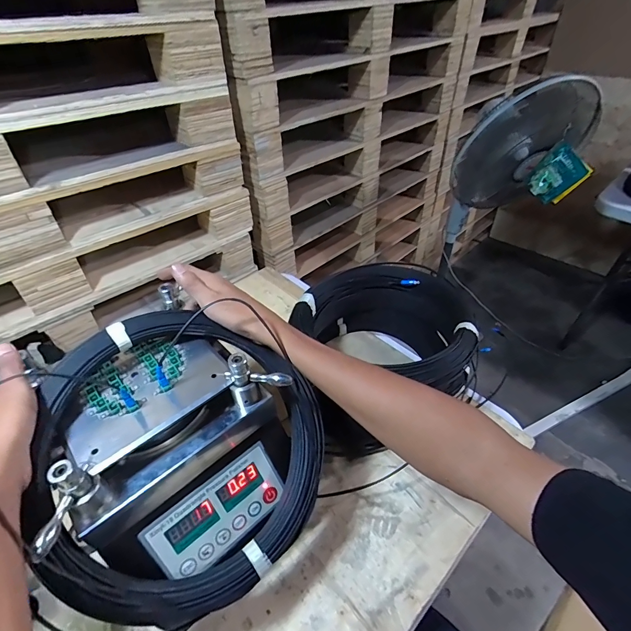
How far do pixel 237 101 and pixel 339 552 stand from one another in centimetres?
95.2

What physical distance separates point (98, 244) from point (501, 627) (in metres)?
1.498

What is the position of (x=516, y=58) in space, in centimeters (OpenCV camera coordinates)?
(85.0, -108.6, 153.9)

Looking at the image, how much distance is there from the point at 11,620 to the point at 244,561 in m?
0.211

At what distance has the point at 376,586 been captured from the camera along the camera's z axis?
0.483m

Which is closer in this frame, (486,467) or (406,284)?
(486,467)

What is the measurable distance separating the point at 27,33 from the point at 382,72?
2.893 ft

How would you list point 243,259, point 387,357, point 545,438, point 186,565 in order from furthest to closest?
1. point 545,438
2. point 243,259
3. point 387,357
4. point 186,565

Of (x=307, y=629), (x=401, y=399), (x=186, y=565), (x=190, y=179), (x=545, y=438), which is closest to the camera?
(x=401, y=399)

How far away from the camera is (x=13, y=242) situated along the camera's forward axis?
70.0cm

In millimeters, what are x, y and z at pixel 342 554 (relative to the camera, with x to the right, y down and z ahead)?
(38, 336, 511)

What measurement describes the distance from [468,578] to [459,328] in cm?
100.2

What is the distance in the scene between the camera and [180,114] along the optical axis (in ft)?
2.643

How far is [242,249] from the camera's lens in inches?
41.98

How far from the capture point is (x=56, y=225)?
72.1cm

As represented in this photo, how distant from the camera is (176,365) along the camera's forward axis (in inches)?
16.37

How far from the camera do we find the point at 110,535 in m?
0.359

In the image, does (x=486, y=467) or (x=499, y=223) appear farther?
(x=499, y=223)

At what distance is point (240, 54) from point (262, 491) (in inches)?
34.80

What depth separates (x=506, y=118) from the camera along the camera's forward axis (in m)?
0.959

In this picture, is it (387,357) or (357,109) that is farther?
(357,109)

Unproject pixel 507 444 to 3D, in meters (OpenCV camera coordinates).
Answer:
(0.167, 0.112, 0.315)

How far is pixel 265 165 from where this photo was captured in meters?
0.972
